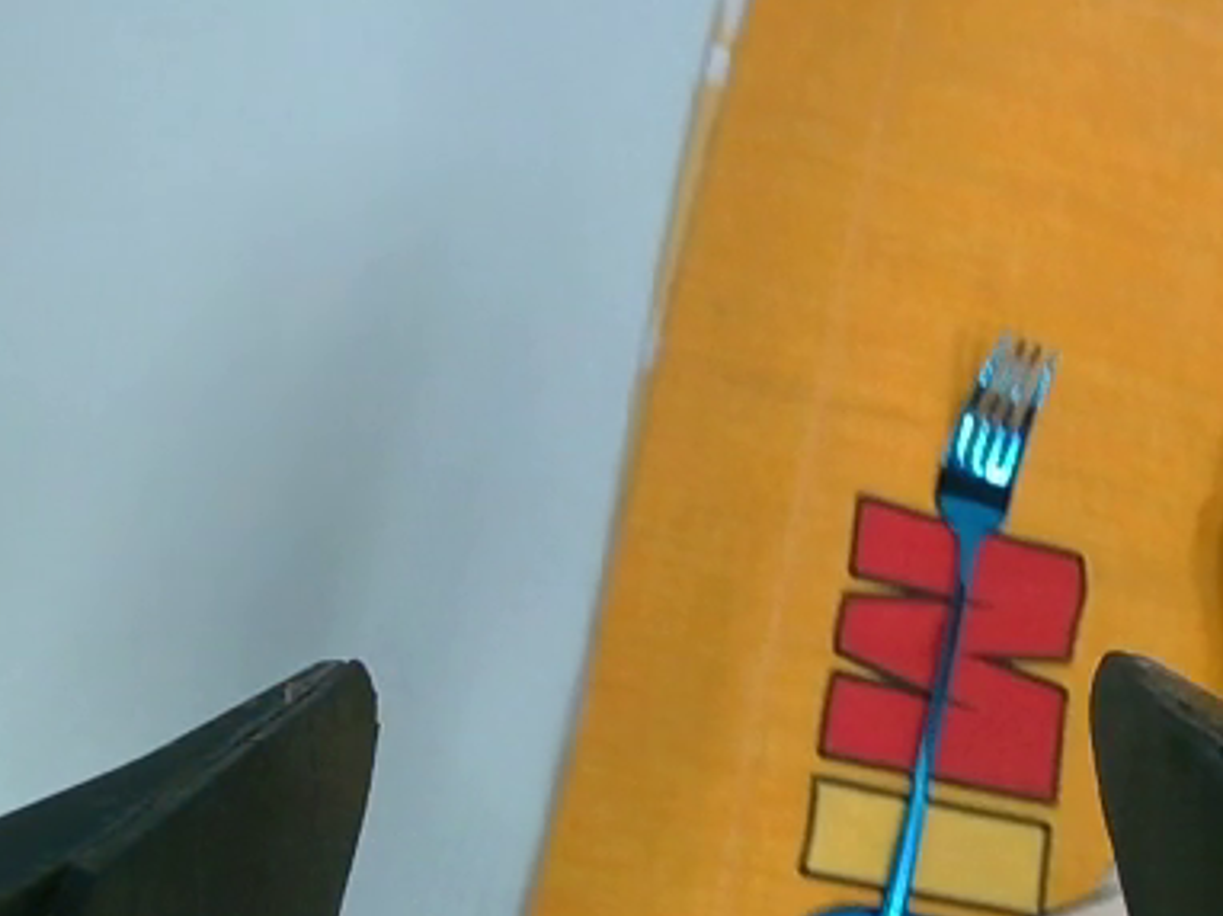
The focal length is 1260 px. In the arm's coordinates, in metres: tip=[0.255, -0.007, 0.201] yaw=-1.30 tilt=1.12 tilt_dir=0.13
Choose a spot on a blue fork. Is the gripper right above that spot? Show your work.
Blue fork: pixel (984, 449)
Going straight down, the gripper lands at: (547, 761)
Error right in the image ≈ 0.125 m
Error up in the image ≈ 0.091 m
Image right, in the arm's axes = (cos(yaw), sin(yaw)) = (cos(-1.30), sin(-1.30)) = (0.267, -0.964)
Image up, in the arm's axes = (-sin(yaw), cos(yaw)) = (0.964, 0.267)
Move = error right × image right + error up × image up = 0.125 × (0.267, -0.964) + 0.091 × (0.964, 0.267) = (0.121, -0.096) m
Target = tip + move = (0.255, -0.007) + (0.121, -0.096) = (0.376, -0.103) m
Length of the move = √(0.121² + (-0.096)²) = 0.154 m
Lined up (within 0.02 m)? 0.154 ≥ 0.02, so no
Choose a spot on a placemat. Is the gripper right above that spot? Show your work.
Placemat: pixel (1048, 97)
Going straight down, the gripper lands at: (547, 761)
Error right in the image ≈ 0.151 m
Error up in the image ≈ 0.208 m
Image right, in the arm's axes = (cos(yaw), sin(yaw)) = (cos(-1.30), sin(-1.30)) = (0.267, -0.964)
Image up, in the arm's axes = (-sin(yaw), cos(yaw)) = (0.964, 0.267)
Move = error right × image right + error up × image up = 0.151 × (0.267, -0.964) + 0.208 × (0.964, 0.267) = (0.241, -0.090) m
Target = tip + move = (0.255, -0.007) + (0.241, -0.090) = (0.496, -0.097) m
Length of the move = √(0.241² + (-0.090)²) = 0.257 m
Lined up (within 0.02 m)? 0.257 ≥ 0.02, so no
